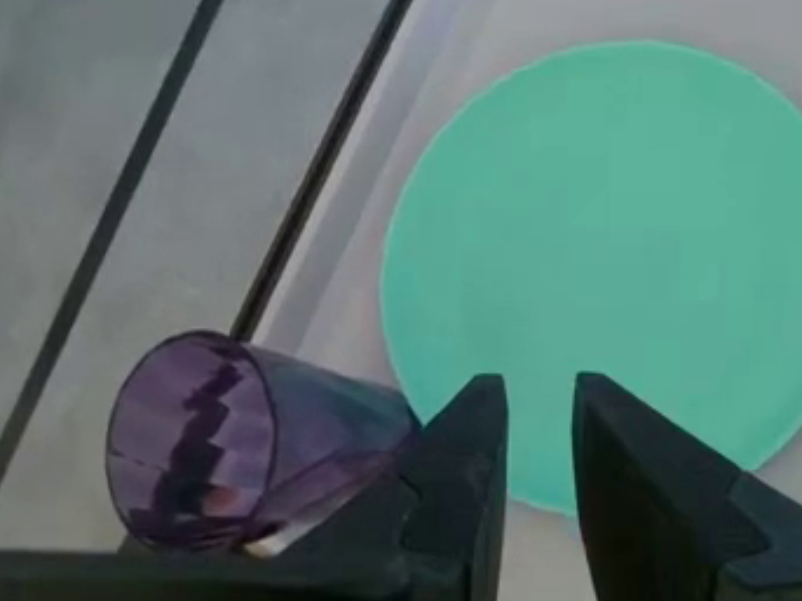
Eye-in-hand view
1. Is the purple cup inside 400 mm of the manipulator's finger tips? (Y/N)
Y
